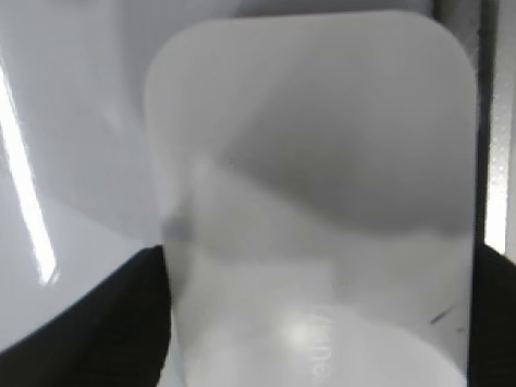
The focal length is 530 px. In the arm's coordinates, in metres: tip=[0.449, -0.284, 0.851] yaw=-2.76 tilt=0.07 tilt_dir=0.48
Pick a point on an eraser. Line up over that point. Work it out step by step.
Eraser: at (314, 221)
Where the gripper would land: (310, 279)
Error right in the image: about 0.000 m
Error up in the image: about 0.019 m
Image right, in the arm's axes = (cos(yaw), sin(yaw)) = (cos(-2.76), sin(-2.76)) = (-0.928, -0.372)
Image up, in the arm's axes = (-sin(yaw), cos(yaw)) = (0.372, -0.928)
Move = error right * image right + error up * image up = 0.000 * (-0.928, -0.372) + 0.019 * (0.372, -0.928) = (0.007, -0.018) m
Target = tip + move = (0.449, -0.284) + (0.007, -0.018) = (0.456, -0.302) m
Distance to move = sqrt(0.007^2 + (-0.018)^2) = 0.019 m
Lined up before moving (within 0.02 m)? 0.019 < 0.02, so yes
